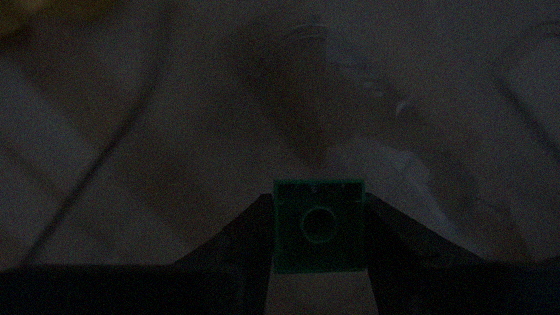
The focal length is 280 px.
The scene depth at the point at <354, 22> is 0.126 m.
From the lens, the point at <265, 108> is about 0.143 m away.
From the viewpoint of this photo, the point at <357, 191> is 0.091 m away.
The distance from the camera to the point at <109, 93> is 0.144 m.
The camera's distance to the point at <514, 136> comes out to 0.144 m.
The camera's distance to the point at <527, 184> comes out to 0.154 m.
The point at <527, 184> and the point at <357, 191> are 0.127 m apart.
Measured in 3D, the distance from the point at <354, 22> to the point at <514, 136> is 0.101 m.
